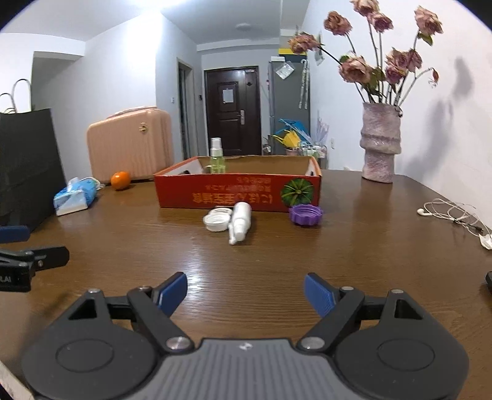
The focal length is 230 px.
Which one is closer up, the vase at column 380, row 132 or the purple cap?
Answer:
the purple cap
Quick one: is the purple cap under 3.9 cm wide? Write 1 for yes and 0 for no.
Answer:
0
